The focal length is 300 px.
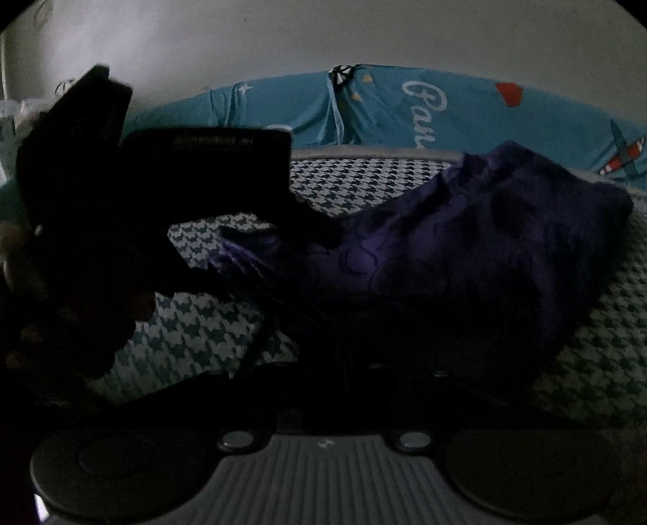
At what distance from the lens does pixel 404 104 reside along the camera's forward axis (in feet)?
1.502

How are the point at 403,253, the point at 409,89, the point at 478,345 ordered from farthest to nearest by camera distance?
the point at 409,89, the point at 403,253, the point at 478,345

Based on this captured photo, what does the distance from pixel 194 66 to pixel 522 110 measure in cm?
74.1

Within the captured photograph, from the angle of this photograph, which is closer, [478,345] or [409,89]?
[478,345]

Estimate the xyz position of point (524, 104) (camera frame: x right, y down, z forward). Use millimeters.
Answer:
(370, -325, 396)

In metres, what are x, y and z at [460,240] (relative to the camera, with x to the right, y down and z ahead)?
(0.107, -0.031, 0.220)

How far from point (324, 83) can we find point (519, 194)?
0.409 metres

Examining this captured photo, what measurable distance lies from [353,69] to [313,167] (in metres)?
0.225

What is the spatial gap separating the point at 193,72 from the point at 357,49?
0.407 metres

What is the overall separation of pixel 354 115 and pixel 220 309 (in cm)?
43.3

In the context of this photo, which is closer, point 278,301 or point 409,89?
point 278,301

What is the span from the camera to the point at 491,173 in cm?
29.3

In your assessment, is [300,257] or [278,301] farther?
[300,257]

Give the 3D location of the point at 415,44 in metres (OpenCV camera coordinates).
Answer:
(0.186, -0.483, 0.457)

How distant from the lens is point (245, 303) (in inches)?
8.72

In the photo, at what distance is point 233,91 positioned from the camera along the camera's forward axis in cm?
52.1

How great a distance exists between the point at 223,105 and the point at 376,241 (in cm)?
50.9

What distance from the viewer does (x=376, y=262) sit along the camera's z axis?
22.5 cm

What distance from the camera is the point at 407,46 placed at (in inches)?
18.27

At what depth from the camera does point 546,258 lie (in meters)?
0.191

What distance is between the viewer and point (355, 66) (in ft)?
1.531

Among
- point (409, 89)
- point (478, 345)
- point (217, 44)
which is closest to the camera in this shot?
point (478, 345)

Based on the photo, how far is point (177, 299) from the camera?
0.234 m
